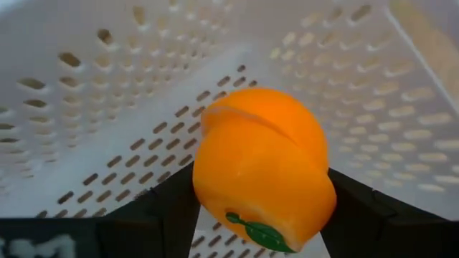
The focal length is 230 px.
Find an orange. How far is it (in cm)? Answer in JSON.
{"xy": [265, 190], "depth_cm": 6.3}
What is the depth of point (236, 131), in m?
0.07
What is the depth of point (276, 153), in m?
0.07
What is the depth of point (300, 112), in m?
0.08
